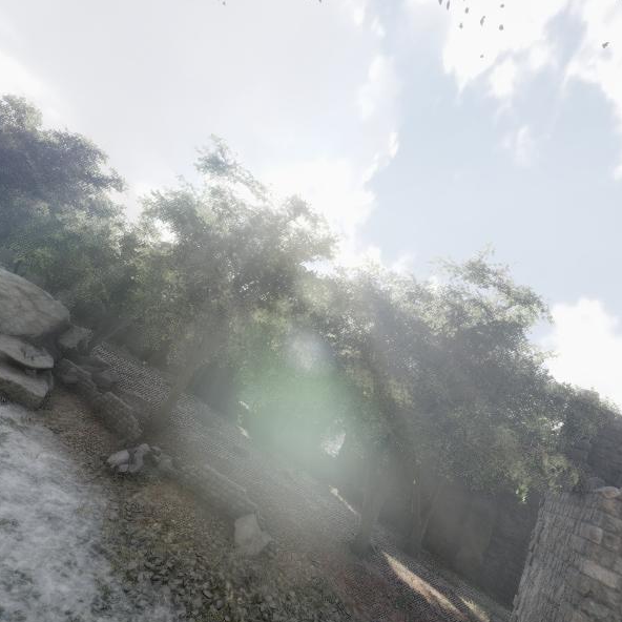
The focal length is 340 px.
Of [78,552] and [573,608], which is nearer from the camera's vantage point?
[78,552]

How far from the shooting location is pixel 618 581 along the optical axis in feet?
27.0

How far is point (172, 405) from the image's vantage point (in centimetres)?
1475

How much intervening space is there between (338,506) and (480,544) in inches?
362

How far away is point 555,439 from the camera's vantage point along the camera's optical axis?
1060 centimetres

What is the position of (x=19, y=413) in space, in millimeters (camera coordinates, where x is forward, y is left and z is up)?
(11491, 9988, -3525)

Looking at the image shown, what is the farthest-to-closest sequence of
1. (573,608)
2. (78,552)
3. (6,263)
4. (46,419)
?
1. (6,263)
2. (46,419)
3. (573,608)
4. (78,552)

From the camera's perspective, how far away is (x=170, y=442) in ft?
46.2

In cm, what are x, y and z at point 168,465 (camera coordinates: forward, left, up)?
(1186, 506, -552)

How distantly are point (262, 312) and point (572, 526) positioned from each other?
39.5ft

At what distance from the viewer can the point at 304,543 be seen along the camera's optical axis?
444 inches

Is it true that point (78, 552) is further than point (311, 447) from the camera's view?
No

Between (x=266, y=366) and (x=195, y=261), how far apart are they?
6.88 m

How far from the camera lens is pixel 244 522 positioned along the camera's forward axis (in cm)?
1042

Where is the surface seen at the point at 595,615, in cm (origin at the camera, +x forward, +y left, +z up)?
(810, -700, -749)

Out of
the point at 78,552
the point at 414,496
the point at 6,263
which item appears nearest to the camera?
the point at 78,552

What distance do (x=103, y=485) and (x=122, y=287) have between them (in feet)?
38.2

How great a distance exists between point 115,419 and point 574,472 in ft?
53.0

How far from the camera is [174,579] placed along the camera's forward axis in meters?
7.92

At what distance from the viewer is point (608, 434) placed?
45.4 feet

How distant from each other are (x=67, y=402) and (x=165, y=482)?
5687mm

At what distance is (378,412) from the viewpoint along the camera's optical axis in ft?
43.1
